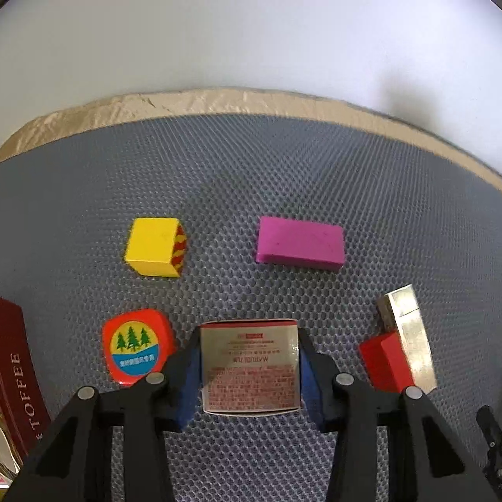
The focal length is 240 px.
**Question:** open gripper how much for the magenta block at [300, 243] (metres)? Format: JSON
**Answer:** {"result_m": 0.032}

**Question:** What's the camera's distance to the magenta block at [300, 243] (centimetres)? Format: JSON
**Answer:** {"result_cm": 15.2}

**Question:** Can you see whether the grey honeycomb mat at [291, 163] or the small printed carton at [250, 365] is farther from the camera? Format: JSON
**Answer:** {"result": "grey honeycomb mat"}

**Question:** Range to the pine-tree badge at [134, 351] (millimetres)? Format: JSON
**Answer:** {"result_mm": 128}

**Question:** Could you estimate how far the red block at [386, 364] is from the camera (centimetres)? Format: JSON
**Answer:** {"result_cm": 12.4}

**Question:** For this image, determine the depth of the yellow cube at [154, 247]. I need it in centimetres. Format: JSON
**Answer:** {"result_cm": 14.0}

